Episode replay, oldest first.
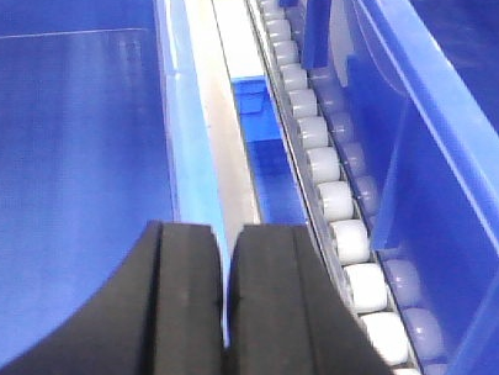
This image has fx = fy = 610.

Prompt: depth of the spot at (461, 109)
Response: It's roughly 25.5 cm from the lens.

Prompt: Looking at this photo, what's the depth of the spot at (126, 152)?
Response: It's 44.4 cm away.

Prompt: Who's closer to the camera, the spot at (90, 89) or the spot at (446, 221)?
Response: Pretty sure it's the spot at (446, 221).

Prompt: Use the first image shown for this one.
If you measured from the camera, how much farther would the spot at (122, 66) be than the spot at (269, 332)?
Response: 41.5 cm, approximately.

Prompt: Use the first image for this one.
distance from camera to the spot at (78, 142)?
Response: 44.8 cm.

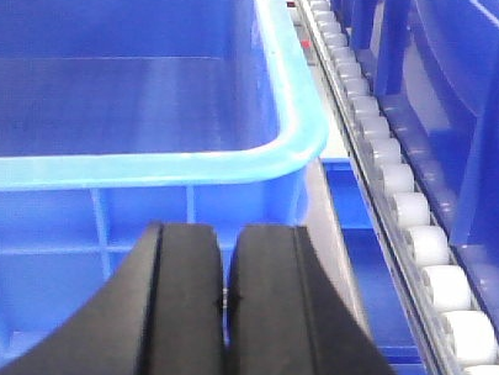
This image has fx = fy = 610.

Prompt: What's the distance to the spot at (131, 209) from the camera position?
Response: The camera is 17.4 cm from the spot at (131, 209).

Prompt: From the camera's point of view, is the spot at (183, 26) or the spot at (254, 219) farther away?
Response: The spot at (183, 26) is further.

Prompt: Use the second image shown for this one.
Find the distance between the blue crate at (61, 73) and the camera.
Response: Approximately 53.8 cm.

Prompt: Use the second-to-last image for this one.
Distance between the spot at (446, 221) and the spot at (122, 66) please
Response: approx 31.6 cm

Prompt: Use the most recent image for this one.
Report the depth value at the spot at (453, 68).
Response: Around 36.1 cm.

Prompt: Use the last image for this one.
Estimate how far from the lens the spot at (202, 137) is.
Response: It's about 46.5 cm away.

